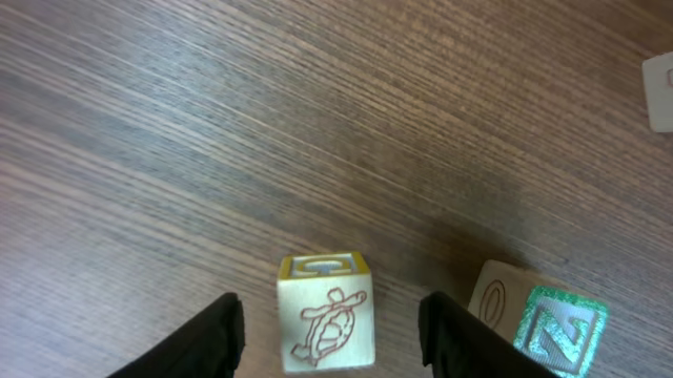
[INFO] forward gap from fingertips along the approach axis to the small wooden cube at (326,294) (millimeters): 12
